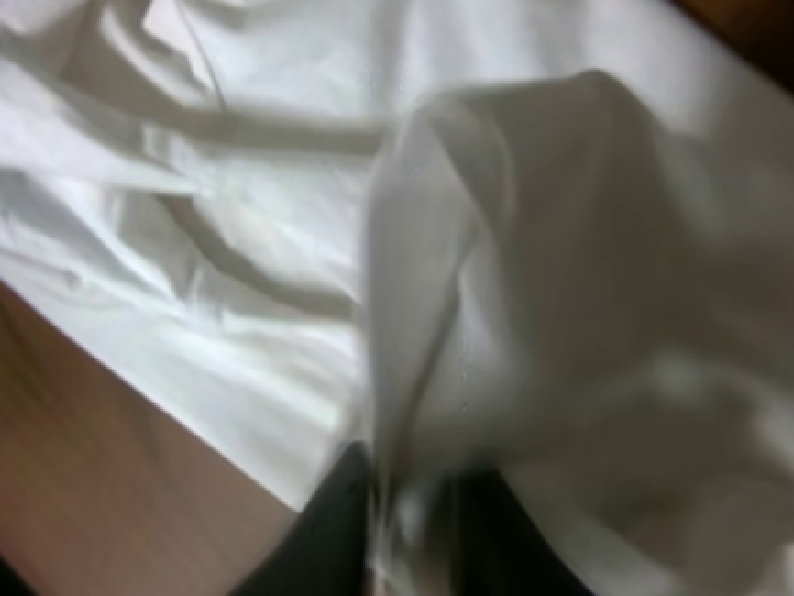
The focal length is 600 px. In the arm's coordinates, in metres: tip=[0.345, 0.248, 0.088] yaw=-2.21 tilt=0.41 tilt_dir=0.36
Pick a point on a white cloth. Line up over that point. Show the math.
White cloth: at (699, 309)
Spot straight below the gripper: (520, 327)
Gap right in the image: about 0.048 m
Gap up in the image: about 0.011 m
Image right, in the arm's axes = (cos(yaw), sin(yaw)) = (cos(-2.21), sin(-2.21)) = (-0.597, -0.803)
Image up, in the arm's axes = (-sin(yaw), cos(yaw)) = (0.803, -0.597)
Move = gap right * image right + gap up * image up = 0.048 * (-0.597, -0.803) + 0.011 * (0.803, -0.597) = (-0.020, -0.045) m
Goal = tip + move = (0.345, 0.248) + (-0.020, -0.045) = (0.325, 0.203) m
Distance to move = sqrt((-0.020)^2 + (-0.045)^2) = 0.049 m
Lined up before the move (within 0.02 m)? 0.049 >= 0.02, so no
